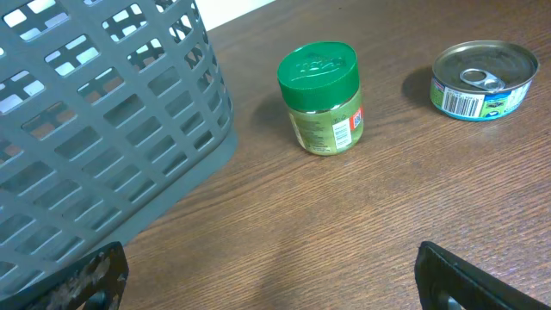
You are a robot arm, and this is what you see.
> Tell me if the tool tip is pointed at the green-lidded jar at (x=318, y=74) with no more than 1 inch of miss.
No.
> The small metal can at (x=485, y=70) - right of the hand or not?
Yes.
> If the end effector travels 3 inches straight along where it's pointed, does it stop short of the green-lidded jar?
Yes.
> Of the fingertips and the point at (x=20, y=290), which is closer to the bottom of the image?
The point at (x=20, y=290).
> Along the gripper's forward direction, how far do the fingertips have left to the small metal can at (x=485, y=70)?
7.1 inches.
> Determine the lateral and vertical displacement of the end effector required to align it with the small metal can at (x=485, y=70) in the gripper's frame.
7.2 inches right and 1.5 inches up.
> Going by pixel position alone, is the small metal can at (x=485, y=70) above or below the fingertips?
Above.
